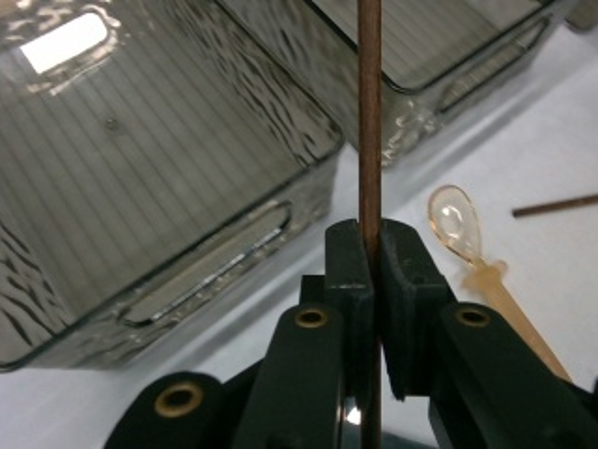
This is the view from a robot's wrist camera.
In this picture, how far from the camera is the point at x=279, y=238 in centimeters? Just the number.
21.4
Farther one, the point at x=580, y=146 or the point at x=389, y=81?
point at x=580, y=146
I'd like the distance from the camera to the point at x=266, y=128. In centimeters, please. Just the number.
25.7
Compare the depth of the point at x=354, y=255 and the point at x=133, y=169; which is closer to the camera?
point at x=354, y=255
